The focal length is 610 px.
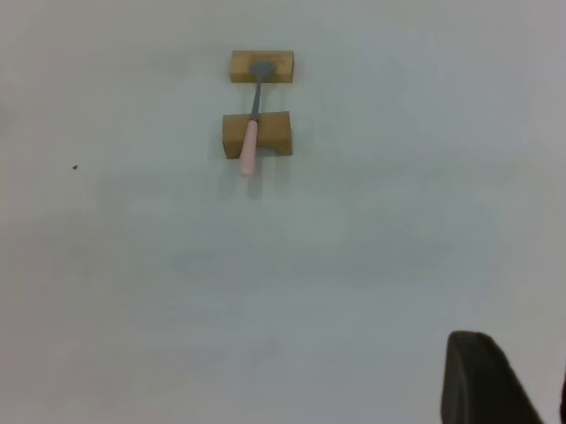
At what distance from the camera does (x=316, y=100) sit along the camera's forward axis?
58.5 cm

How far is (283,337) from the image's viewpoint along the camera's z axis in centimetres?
47.6

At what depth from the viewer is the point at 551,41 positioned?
0.60m

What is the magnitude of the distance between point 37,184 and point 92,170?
50mm

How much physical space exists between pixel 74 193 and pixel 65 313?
0.373 ft

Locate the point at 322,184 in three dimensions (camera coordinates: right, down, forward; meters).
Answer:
(0.035, -0.025, 0.539)

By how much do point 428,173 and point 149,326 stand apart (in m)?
0.27

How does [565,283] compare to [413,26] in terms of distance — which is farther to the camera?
[413,26]

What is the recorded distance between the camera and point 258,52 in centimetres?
58.8

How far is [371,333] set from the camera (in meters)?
0.47

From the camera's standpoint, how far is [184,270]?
1.670 ft

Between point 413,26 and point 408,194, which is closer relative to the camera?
point 408,194

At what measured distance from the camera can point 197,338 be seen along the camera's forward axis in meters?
0.48

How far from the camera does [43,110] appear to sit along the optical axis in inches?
23.66

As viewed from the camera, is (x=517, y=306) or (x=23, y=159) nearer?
(x=517, y=306)

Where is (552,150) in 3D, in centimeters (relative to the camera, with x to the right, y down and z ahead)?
(23.7, -5.4, 54.0)

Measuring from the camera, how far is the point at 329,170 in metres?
0.55

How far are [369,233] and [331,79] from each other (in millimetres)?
172

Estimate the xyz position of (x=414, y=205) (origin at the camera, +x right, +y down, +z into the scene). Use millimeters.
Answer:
(113, -6, 523)

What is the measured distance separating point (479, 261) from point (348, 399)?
15.4 cm

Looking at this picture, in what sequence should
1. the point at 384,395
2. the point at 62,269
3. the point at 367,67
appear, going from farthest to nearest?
the point at 367,67, the point at 62,269, the point at 384,395

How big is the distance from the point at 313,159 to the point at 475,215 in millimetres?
149

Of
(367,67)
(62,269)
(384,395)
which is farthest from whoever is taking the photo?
(367,67)
